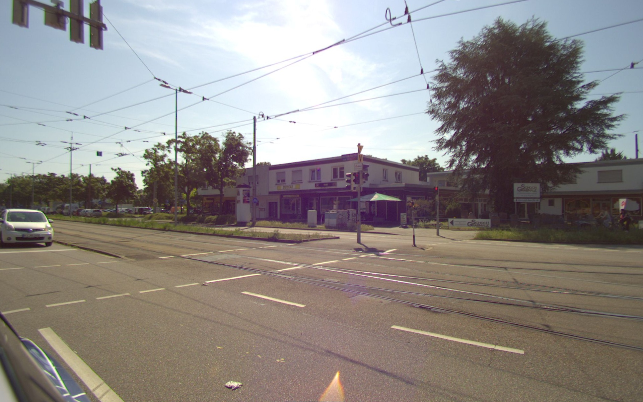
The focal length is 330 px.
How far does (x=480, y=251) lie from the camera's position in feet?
42.4

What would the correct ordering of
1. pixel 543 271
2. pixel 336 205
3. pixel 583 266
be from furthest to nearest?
pixel 336 205 → pixel 583 266 → pixel 543 271

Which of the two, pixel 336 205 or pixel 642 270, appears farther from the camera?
pixel 336 205

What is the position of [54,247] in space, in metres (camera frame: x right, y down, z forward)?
(-10.98, 1.95, 14.02)

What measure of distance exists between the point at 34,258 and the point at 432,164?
55885 millimetres

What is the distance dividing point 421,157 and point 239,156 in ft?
116

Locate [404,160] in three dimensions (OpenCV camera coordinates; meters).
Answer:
(15.71, -6.89, 59.92)

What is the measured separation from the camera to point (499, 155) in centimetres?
2927

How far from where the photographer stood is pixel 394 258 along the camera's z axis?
10.9 metres

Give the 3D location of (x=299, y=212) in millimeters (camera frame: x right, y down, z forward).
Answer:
(-2160, 1521, 42541)

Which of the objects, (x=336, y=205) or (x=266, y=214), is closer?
(x=336, y=205)

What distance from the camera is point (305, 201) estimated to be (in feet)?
137

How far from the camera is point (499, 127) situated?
26.4 metres

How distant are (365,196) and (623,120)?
66.2 ft

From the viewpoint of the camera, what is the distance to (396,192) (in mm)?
34414

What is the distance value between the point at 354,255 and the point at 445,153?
82.8 feet

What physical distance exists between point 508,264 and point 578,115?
2275 centimetres

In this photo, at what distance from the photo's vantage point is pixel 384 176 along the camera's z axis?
38141mm

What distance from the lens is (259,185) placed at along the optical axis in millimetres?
44020

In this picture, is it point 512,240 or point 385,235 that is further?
point 385,235

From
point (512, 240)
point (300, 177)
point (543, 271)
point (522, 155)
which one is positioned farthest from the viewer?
point (300, 177)

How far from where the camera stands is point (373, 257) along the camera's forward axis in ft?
36.4

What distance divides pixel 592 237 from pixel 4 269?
25.0 metres
